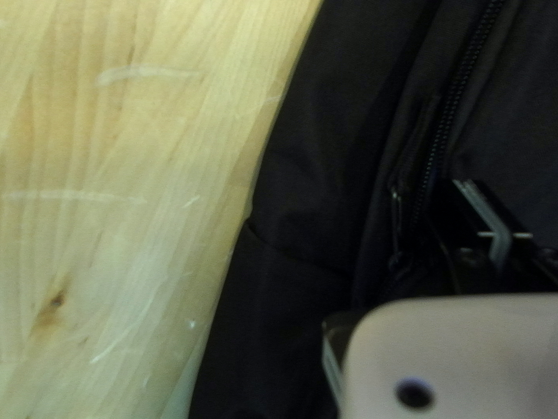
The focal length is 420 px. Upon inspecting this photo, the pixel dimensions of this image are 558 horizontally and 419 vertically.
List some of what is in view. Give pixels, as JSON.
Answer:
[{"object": "zipper", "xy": [445, 131]}]

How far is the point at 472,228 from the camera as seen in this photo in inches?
4.69

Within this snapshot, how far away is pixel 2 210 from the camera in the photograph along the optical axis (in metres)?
0.13

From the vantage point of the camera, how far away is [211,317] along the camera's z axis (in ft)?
0.73

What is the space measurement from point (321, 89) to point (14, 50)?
11.1 centimetres

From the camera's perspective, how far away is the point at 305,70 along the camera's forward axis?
17.8cm

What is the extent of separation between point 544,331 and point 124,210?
0.458 feet

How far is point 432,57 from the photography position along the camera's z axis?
6.78 inches

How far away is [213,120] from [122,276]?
2.91 inches

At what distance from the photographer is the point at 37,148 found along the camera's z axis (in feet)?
0.43

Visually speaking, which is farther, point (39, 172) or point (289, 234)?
point (289, 234)

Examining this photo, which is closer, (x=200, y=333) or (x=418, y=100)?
(x=418, y=100)

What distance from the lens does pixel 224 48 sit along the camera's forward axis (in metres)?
0.16

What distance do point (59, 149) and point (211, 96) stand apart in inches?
2.26

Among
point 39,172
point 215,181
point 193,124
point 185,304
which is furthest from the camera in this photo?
point 185,304

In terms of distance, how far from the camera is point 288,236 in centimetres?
18.9

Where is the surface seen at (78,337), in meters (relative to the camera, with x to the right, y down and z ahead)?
(-0.081, 0.052, 0.173)

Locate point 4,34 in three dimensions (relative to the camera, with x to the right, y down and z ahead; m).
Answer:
(-0.073, -0.047, 0.114)
